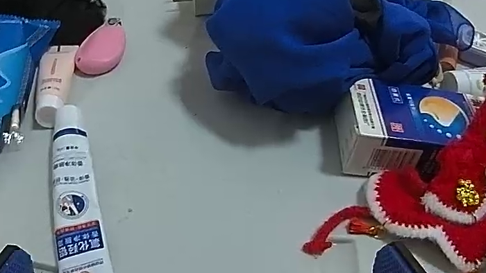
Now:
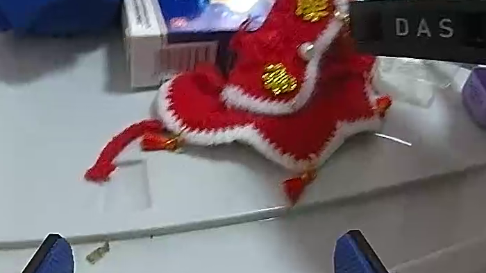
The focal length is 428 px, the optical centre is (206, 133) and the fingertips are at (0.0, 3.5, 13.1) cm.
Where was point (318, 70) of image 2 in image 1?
out of view
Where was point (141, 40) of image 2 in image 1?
[366, 139]
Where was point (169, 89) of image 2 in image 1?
[377, 182]
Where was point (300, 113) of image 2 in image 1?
[477, 224]
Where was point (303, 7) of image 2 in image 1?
out of view
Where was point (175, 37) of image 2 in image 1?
[393, 141]
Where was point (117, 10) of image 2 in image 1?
[338, 98]
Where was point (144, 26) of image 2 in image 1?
[370, 126]
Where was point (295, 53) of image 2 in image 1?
[482, 171]
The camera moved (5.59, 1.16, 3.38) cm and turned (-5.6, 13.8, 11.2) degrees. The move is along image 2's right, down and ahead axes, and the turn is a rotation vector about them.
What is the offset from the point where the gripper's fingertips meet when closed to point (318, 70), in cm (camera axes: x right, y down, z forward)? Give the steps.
Same point in image 1: out of view, so can't triangulate
Estimated depth ≈ 18.8 cm
Right of the camera ≈ 5.1 cm
Down from the camera ≈ -2.9 cm
From the fingertips = (right, down, depth) − fingertips = (5.1, -2.9, 18.8) − (0.0, 3.5, 13.1) = (5.1, -6.4, 5.7) cm
Between the fingers? no
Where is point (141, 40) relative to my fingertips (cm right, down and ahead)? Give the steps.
Same point in image 1: (366, 139)
Lens distortion: too large to triangulate
Estimated depth ≈ 18.5 cm
Right of the camera = (x − centre x) × depth / focal length = (141 − 206) × 18.5 / 428 = -2.8 cm
Down from the camera = (y − centre y) × depth / focal length = (40 − 133) × 18.5 / 428 = -4.0 cm
From the fingertips = (right, down, depth) − fingertips = (-2.8, -4.0, 18.5) − (0.0, 3.5, 13.1) = (-2.8, -7.5, 5.4) cm
Between the fingers? no
